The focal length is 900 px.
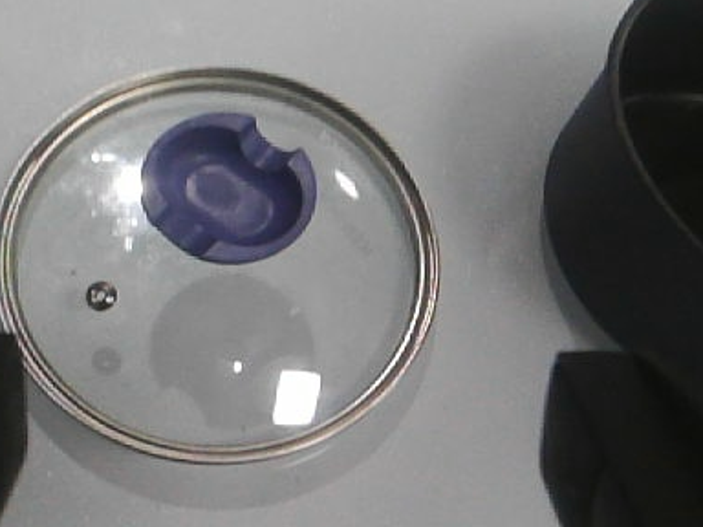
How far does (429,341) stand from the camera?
14.18 inches

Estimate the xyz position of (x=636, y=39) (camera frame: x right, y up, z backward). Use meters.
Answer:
(0.117, 0.092, -0.372)

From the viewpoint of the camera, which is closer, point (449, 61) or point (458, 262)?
point (458, 262)

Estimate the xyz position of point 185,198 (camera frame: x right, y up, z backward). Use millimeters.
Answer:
(-57, 22, -307)

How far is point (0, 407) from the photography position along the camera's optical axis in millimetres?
98

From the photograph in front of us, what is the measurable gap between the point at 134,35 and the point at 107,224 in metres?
0.098

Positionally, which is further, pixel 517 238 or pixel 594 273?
pixel 517 238

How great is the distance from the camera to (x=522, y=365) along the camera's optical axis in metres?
0.362

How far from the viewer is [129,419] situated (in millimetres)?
324

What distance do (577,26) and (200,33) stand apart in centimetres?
18.7

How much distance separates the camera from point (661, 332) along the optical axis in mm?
326

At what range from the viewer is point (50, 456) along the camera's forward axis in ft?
1.036

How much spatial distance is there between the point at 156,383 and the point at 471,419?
0.119m

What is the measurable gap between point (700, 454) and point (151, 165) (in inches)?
9.61

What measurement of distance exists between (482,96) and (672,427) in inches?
13.36

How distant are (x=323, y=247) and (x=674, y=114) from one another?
183 mm

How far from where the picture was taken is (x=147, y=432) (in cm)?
32.3

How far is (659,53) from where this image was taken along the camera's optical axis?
1.321 feet

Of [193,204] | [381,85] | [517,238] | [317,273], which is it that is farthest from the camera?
[381,85]

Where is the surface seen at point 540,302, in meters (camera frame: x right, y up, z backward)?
(0.077, -0.016, -0.375)

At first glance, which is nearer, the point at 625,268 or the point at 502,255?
the point at 625,268

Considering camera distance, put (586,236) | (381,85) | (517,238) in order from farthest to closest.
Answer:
(381,85)
(517,238)
(586,236)

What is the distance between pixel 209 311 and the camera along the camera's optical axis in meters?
0.348
